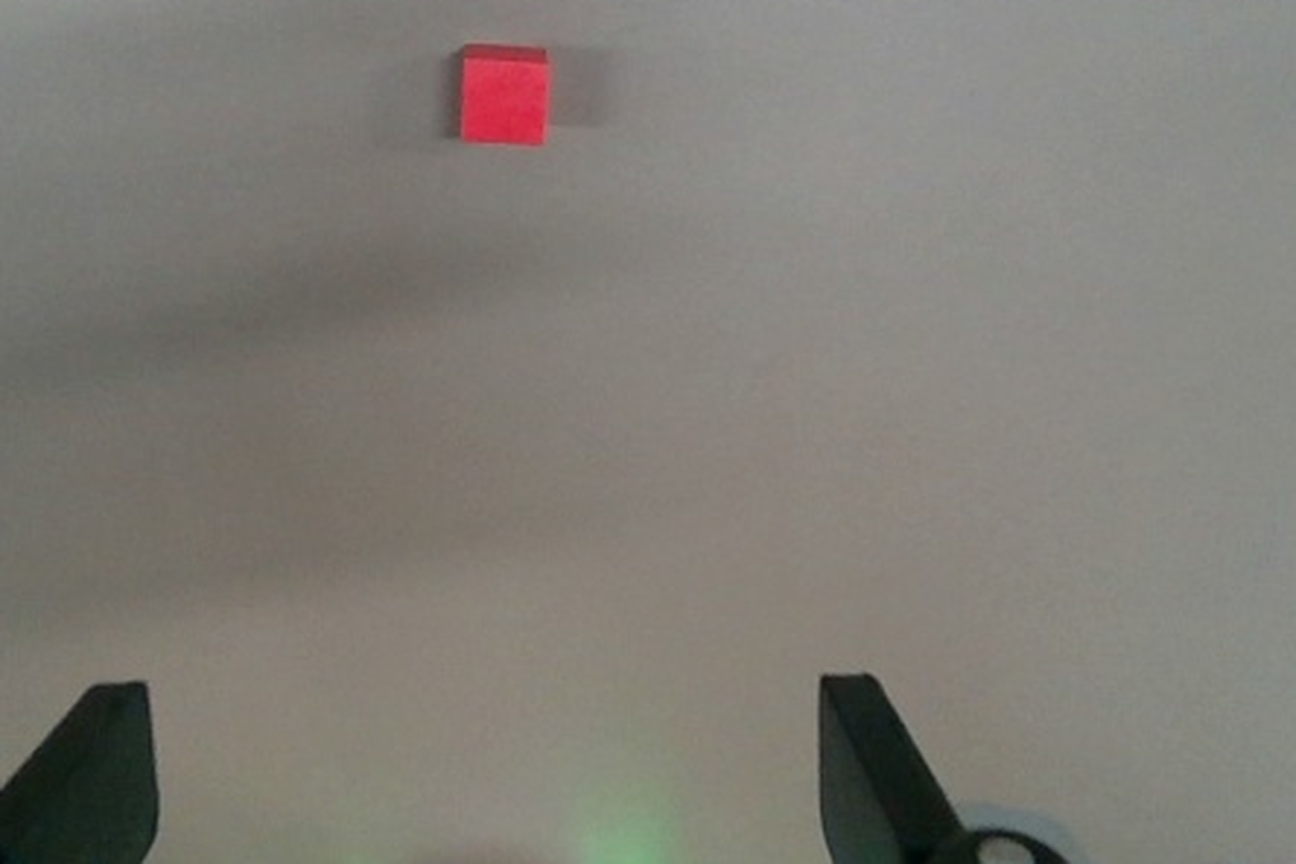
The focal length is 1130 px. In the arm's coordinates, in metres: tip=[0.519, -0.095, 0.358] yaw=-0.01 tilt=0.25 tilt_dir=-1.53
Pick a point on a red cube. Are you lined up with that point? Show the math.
Red cube: at (503, 94)
Spot straight below the gripper: (517, 147)
Offset right in the image ≈ -0.005 m
Offset up in the image ≈ 0.022 m
Image right, in the arm's axes = (cos(yaw), sin(yaw)) = (cos(-0.01), sin(-0.01)) = (1.000, -0.010)
Image up, in the arm's axes = (-sin(yaw), cos(yaw)) = (0.010, 1.000)
Move = offset right × image right + offset up × image up = -0.005 × (1.000, -0.010) + 0.022 × (0.010, 1.000) = (-0.005, 0.022) m
New position = tip + move = (0.519, -0.095) + (-0.005, 0.022) = (0.514, -0.073) m
Distance to move = √((-0.005)² + 0.022²) = 0.023 m
Lined up (within 0.02 m)? 0.023 ≥ 0.02, so no
